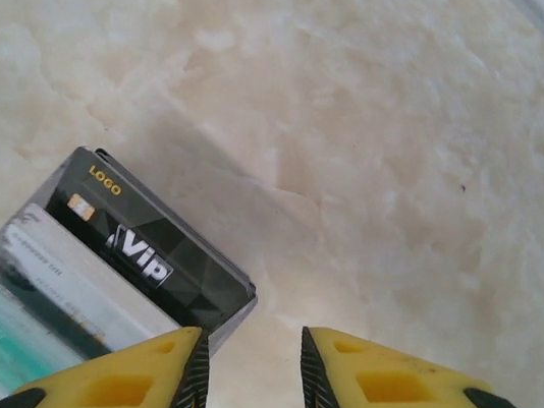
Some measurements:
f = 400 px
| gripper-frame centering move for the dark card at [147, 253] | 4.5 cm left, 2.3 cm down |
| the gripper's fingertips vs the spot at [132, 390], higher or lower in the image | higher |
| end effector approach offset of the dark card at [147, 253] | 7.3 cm |
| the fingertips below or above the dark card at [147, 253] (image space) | below |
